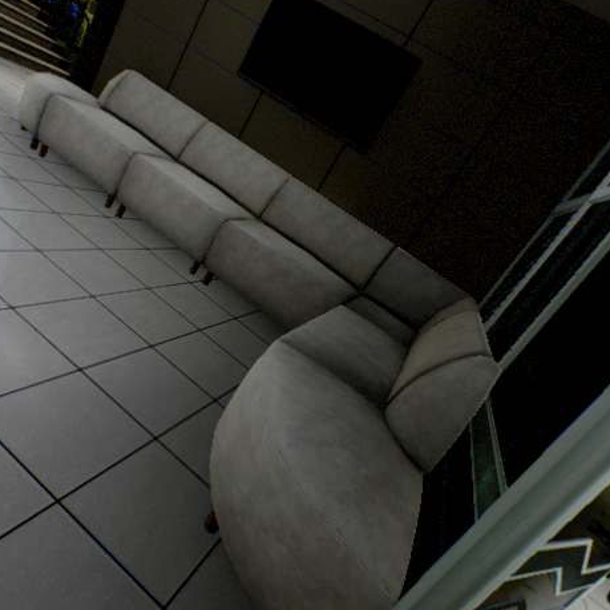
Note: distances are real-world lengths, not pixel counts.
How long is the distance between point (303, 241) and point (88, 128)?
2168 mm

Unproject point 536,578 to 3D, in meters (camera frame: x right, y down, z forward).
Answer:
(0.62, 0.74, 1.15)

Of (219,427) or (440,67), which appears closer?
(219,427)

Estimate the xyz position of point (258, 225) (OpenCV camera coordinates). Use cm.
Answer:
(-41, -70, 375)

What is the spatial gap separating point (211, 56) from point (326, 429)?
4.15 m

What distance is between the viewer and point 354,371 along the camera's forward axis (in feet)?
6.98

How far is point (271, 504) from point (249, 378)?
1.81 feet

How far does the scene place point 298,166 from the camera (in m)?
4.10

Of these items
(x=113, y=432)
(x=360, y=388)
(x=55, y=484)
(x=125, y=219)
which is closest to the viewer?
(x=55, y=484)

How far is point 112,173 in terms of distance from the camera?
12.3 feet

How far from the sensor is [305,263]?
3466 mm

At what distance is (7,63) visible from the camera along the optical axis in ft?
22.1

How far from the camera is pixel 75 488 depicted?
1518 millimetres

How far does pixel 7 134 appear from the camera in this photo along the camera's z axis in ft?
13.4

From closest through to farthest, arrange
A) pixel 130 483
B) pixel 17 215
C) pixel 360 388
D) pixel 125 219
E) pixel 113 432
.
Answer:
1. pixel 130 483
2. pixel 113 432
3. pixel 360 388
4. pixel 17 215
5. pixel 125 219

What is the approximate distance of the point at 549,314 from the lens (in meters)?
1.72

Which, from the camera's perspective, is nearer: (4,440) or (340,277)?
(4,440)

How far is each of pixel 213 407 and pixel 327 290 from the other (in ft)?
4.42

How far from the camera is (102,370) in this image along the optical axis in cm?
210

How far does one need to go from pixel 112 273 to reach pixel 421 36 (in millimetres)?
3171

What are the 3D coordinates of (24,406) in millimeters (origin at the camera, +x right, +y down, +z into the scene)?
(-1112, 400, 1686)

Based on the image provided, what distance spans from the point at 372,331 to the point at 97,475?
183 centimetres
